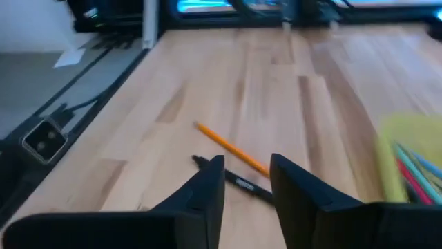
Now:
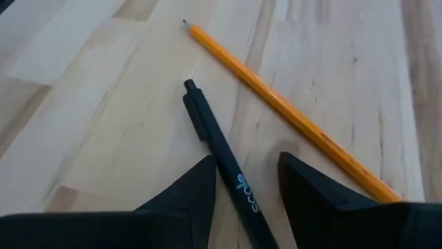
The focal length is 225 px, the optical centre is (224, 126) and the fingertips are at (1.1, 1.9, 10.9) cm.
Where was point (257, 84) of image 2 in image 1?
[235, 150]
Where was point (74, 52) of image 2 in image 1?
[137, 143]
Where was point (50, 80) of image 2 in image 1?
[126, 158]
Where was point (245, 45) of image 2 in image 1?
[227, 131]
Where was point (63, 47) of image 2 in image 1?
[130, 141]
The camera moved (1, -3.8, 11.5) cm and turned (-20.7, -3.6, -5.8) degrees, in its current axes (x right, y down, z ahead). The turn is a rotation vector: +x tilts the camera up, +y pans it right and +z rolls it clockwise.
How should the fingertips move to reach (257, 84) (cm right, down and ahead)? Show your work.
In image 1: (235, 150)
Lens distortion: small, but the parallax is too slight for a reliable depth
Estimated depth: about 11.6 cm
Right of the camera = (x - centre x) * depth / focal length = (257 - 224) * 11.6 / 225 = 1.7 cm
Down from the camera = (y - centre y) * depth / focal length = (84 - 126) * 11.6 / 225 = -2.2 cm
Offset = (right, down, depth) - fingertips = (1.7, -2.2, 11.6) - (1.1, 1.9, 10.9) = (0.6, -4.1, 0.7) cm
Is that point where the fingertips would close? no
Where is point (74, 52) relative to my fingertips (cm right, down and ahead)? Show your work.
In image 1: (137, 143)
Lens distortion: small
With the camera's turn undone = (137, 143) rotated by (20.7, 3.6, 5.8) degrees = (152, 52)
Parallax in x = 152 - 74 = 78 px
Pixels from centre = 152 - 224 = -72 px
Depth = (focal length * move right - pixels from centre * move ahead) / parallax = (225 * 1 - (-72) * 11.5) / 78 = (225 - (-828)) / 78 = 1053 / 78 = 13.5 cm
Right of the camera = (x - centre x) * depth / focal length = (74 - 224) * 13.5 / 225 = -9.0 cm
Down from the camera = (y - centre y) * depth / focal length = (52 - 126) * 13.5 / 225 = -4.4 cm
Offset = (right, down, depth) - fingertips = (-9.0, -4.4, 13.5) - (1.1, 1.9, 10.9) = (-10.1, -6.3, 2.6) cm
Is that point where the fingertips would close? no
